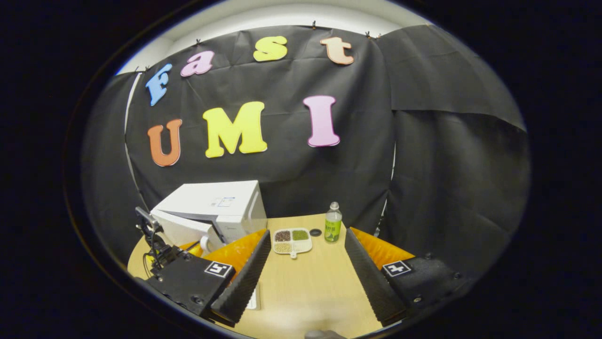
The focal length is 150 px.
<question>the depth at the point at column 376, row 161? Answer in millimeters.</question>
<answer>Looks like 802 mm.</answer>
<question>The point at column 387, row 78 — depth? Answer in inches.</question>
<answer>25.0 in from the camera.</answer>
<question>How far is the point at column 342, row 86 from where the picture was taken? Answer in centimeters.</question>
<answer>Maybe 67.3 cm.</answer>
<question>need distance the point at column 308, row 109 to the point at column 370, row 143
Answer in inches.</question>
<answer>I'd say 16.0 in.</answer>
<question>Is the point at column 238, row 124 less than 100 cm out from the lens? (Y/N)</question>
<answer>Y</answer>
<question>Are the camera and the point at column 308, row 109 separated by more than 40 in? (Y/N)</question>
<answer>N</answer>
